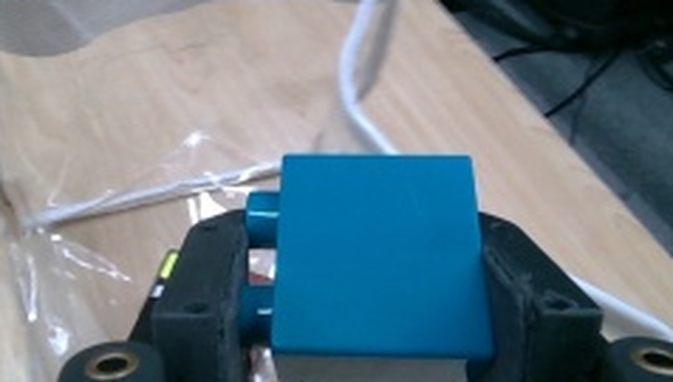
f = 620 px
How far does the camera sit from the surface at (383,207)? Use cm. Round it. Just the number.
10
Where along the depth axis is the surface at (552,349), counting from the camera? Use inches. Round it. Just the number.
3
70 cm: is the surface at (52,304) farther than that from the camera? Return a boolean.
false
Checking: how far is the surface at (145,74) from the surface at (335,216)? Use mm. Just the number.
371
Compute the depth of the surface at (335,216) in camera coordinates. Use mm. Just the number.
95
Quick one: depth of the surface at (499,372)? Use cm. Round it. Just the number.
8
